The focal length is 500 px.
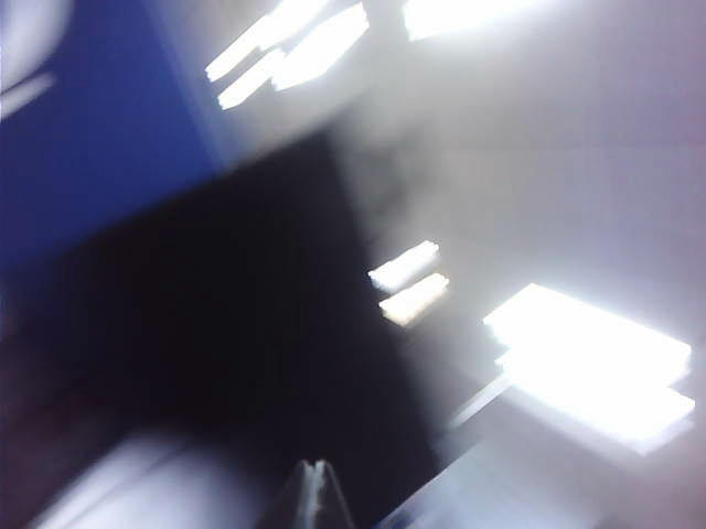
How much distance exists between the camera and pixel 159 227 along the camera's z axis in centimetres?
58.4

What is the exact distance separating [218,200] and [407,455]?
1.560 feet

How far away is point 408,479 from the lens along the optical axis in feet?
2.562

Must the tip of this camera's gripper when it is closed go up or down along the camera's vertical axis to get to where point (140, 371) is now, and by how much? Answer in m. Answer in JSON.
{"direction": "down", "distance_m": 0.093}

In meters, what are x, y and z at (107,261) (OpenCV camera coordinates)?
(-0.292, -0.005, 0.576)

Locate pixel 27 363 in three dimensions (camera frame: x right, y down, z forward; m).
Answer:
(-0.409, 0.119, 0.613)

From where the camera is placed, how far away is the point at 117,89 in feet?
1.974

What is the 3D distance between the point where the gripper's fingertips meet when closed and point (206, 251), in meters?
0.549

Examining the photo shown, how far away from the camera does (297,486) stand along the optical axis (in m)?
0.086

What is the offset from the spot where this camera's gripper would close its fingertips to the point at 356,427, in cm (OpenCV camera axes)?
(0.1, 19.7, 63.5)

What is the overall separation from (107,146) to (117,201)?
0.220 feet

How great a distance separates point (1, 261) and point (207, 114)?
0.999 ft

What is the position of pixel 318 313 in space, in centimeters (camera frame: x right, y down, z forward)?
(-5.9, 6.4, 67.4)

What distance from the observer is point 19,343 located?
61.3 centimetres

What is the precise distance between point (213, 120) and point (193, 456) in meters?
0.417

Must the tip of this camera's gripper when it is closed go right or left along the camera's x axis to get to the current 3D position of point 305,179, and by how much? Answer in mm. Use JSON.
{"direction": "left", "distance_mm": 62}

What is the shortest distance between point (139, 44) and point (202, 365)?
1.303 feet

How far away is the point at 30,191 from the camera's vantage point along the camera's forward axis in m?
0.600

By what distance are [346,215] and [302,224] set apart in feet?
0.191

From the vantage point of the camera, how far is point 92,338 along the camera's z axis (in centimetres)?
60.4

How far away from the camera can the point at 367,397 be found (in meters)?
0.726

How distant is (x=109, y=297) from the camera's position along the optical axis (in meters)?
0.589
